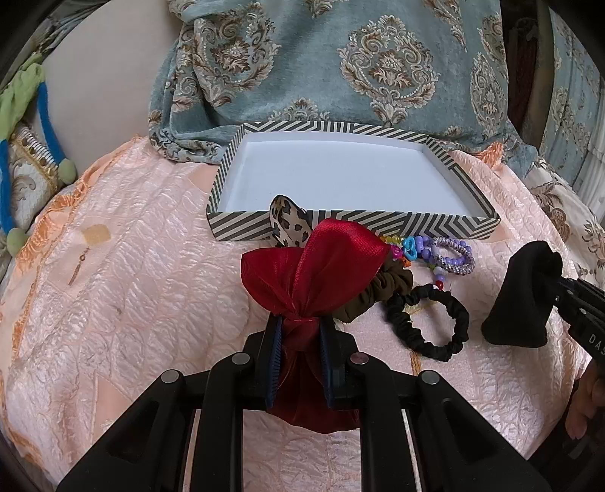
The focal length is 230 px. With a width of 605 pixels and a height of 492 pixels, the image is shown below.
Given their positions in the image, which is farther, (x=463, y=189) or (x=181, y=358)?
(x=463, y=189)

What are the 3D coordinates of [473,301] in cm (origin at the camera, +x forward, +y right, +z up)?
(17.2, 16.0, -4.5)

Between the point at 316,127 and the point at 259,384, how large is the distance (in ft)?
1.215

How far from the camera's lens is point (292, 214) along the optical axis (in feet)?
0.498

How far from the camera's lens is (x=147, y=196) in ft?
0.861

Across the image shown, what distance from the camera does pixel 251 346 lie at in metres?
0.087

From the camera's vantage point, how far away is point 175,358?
0.432 feet

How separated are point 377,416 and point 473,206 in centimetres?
31.9

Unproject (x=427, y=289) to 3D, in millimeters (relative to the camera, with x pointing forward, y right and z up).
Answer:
(166, 100, -28)

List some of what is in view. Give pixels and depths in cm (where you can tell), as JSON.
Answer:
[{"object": "black scrunchie", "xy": [427, 322], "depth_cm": 16.3}, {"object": "striped box", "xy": [241, 227], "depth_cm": 19.9}, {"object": "blue patterned cushion", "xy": [340, 64], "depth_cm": 32.1}, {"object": "red organza bow", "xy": [314, 261], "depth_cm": 11.1}, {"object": "brown scrunchie", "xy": [389, 288], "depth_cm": 14.4}, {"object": "purple beaded ring", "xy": [455, 254]}]

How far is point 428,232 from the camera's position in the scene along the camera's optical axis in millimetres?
217

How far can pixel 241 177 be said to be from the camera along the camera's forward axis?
0.283 meters

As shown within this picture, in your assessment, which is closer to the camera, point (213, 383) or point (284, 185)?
point (213, 383)

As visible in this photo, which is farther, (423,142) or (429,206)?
(423,142)

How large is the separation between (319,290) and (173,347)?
115 millimetres

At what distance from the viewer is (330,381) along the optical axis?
6.9 centimetres

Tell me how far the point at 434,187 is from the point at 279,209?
0.866 feet

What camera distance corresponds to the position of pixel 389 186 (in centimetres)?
28.3
